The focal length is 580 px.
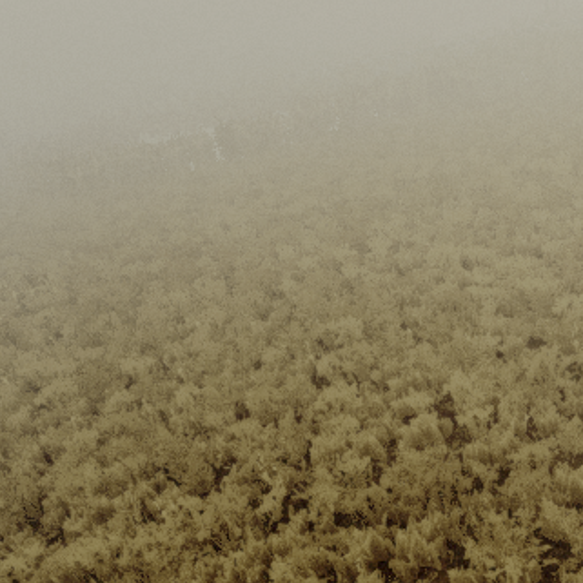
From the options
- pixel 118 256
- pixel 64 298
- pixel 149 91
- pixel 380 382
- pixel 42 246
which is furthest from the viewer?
pixel 149 91

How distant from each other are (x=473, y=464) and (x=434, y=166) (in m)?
12.2

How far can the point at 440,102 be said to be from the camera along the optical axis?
26112 mm

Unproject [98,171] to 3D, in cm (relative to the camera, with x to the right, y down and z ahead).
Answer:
(-814, -525, 2725)

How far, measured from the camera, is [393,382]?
798 centimetres

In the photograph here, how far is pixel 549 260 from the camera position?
9.95m

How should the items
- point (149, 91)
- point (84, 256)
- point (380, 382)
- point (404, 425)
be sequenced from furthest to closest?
point (149, 91) > point (84, 256) > point (380, 382) > point (404, 425)

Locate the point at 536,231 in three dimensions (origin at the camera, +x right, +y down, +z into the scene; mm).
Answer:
(5231, -1280, 11666)

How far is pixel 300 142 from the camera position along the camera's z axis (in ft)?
86.7

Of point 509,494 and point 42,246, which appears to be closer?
point 509,494

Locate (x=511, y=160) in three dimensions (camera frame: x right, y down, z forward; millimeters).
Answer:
(6175, -3664, 15463)

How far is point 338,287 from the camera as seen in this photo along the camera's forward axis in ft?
38.9

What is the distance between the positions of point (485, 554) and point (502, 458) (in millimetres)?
1351

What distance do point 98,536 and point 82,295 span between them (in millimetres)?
8111

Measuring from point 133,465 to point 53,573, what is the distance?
4.72 ft

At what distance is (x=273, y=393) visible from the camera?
844 centimetres

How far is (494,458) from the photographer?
6.36 meters

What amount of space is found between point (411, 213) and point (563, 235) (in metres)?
4.15

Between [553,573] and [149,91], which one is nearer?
[553,573]

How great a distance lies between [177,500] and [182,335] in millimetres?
5127
